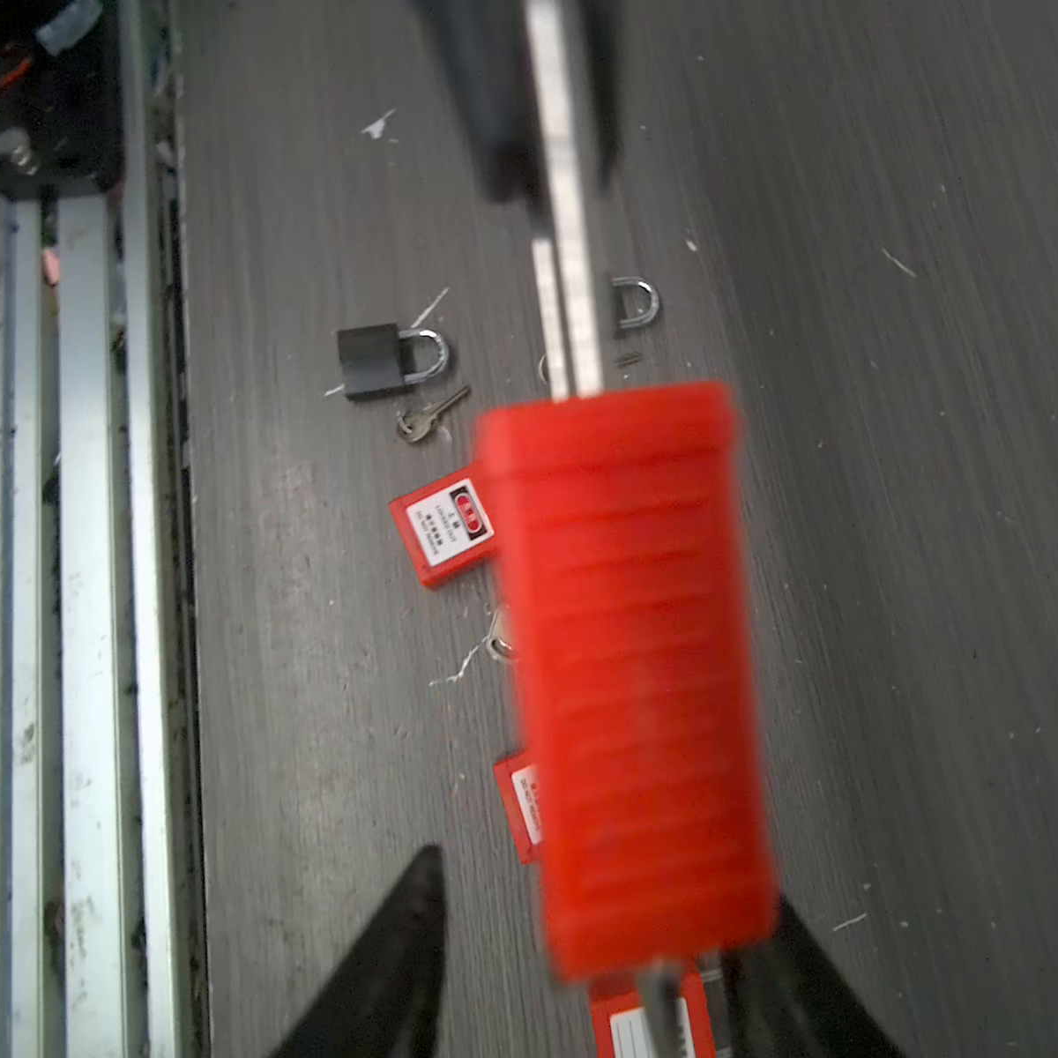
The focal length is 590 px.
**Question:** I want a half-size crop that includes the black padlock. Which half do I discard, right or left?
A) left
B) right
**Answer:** B

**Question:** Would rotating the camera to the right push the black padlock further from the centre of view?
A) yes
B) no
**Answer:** A

